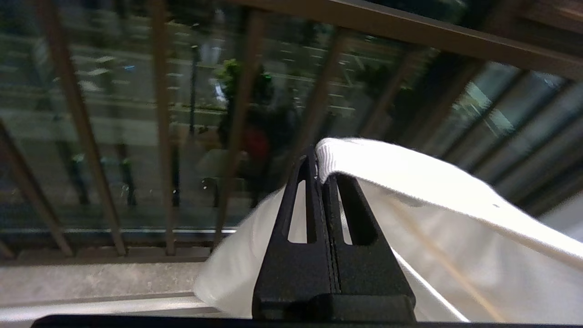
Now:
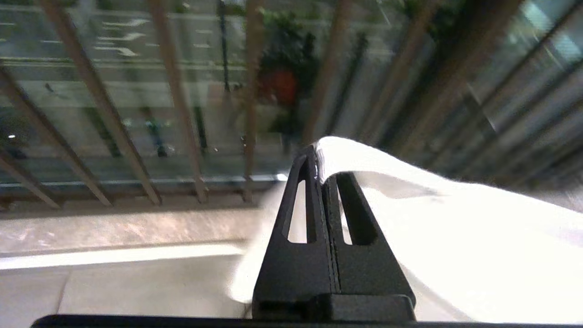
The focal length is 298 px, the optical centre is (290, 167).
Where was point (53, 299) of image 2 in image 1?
out of view
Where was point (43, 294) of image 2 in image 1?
out of view
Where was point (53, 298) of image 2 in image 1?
out of view
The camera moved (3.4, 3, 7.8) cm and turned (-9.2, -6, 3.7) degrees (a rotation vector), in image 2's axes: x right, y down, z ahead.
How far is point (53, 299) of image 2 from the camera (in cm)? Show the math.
In image 1: out of view, so can't triangulate
Depth ≈ 91.6 cm
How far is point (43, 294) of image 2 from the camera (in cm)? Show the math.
In image 1: out of view, so can't triangulate
Depth ≈ 91.7 cm
